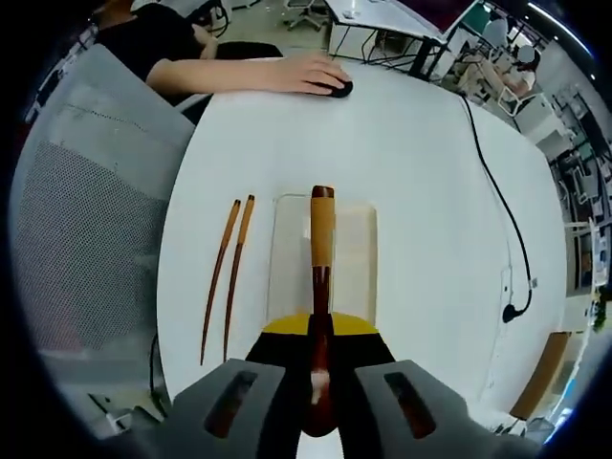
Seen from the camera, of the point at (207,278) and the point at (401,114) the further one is the point at (401,114).
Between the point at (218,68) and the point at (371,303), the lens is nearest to the point at (371,303).
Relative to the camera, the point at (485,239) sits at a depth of 261 mm.
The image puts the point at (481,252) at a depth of 254 mm.
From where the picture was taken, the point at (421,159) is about 288 mm away.
